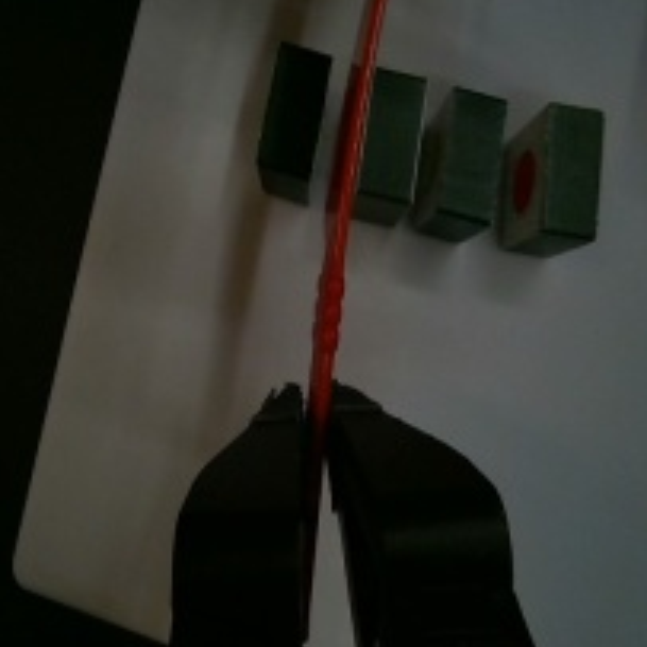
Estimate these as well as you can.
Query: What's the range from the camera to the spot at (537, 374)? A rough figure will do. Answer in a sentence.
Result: In this image, the depth of the spot at (537, 374) is roughly 9 inches.
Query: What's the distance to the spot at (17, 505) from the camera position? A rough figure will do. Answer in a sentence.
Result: The distance from the camera to the spot at (17, 505) is 8 inches.
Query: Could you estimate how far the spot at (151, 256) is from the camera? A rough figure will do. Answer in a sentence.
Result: The camera sees the spot at (151, 256) at a depth of 9 inches.
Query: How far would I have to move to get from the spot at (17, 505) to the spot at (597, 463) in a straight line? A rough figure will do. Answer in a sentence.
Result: The vector from the spot at (17, 505) to the spot at (597, 463) has a length of 10 inches.
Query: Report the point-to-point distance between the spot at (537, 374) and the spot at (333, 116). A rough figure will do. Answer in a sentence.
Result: In the real scene, the spot at (537, 374) and the spot at (333, 116) are separated by 5 inches, point to point.
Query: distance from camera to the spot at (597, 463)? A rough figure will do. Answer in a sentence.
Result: The image puts the spot at (597, 463) at a depth of 9 inches.
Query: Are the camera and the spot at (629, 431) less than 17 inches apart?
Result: Yes
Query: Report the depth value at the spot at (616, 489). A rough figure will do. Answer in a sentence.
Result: The spot at (616, 489) has a depth from the camera of 9 inches.
